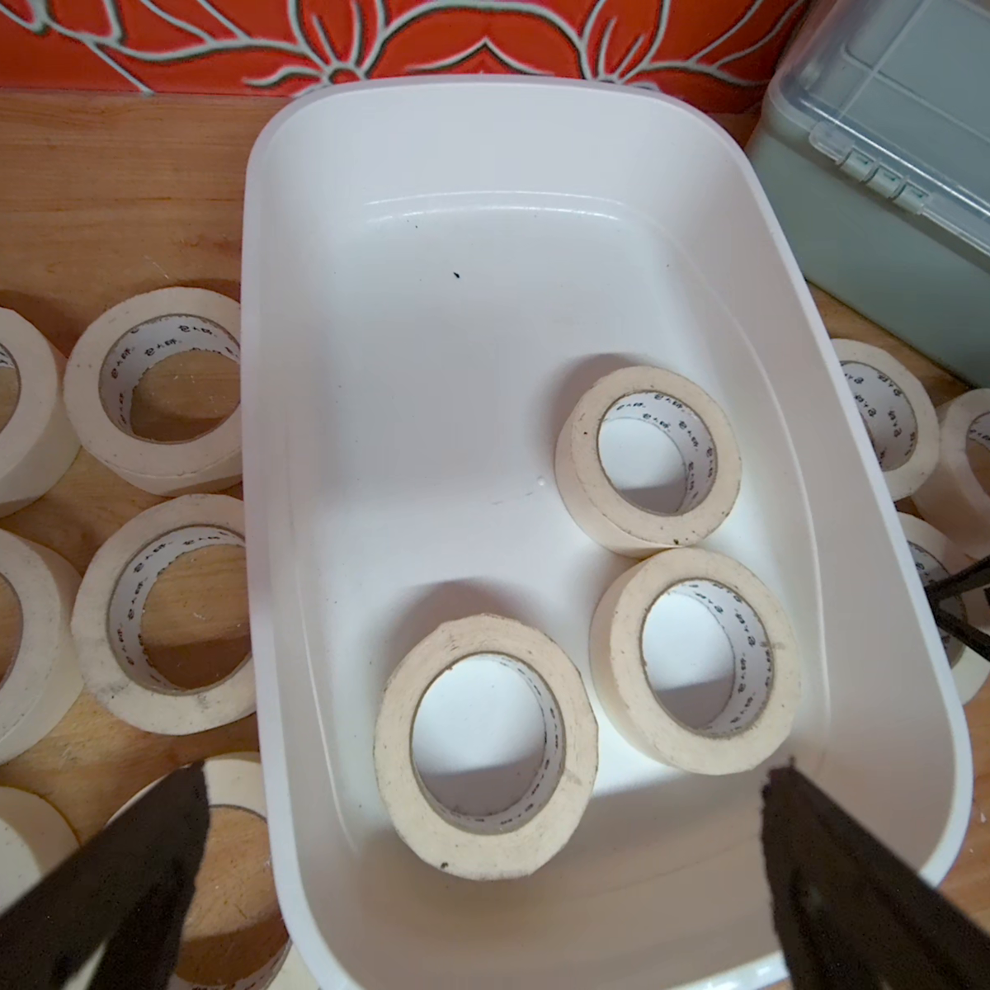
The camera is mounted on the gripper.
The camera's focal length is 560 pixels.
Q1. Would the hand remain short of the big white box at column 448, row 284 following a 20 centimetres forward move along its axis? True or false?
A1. True.

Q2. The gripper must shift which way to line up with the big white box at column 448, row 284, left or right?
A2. The big white box at column 448, row 284? left.

